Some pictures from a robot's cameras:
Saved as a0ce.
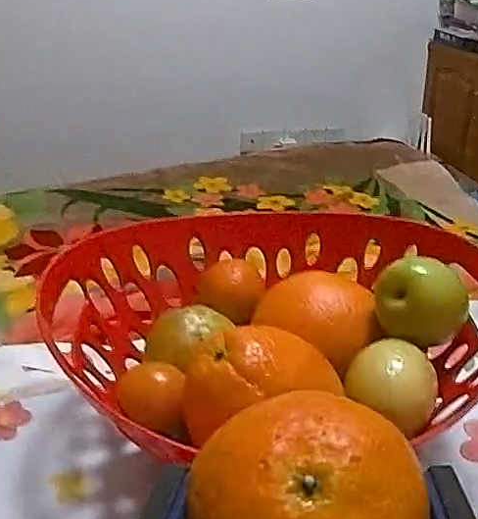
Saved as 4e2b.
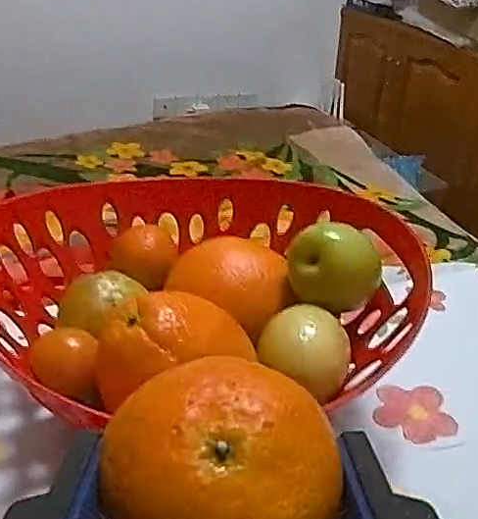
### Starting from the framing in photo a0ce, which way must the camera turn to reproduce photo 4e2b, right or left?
right

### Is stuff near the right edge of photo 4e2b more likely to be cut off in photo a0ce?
yes

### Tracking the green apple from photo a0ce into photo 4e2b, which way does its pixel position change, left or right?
left

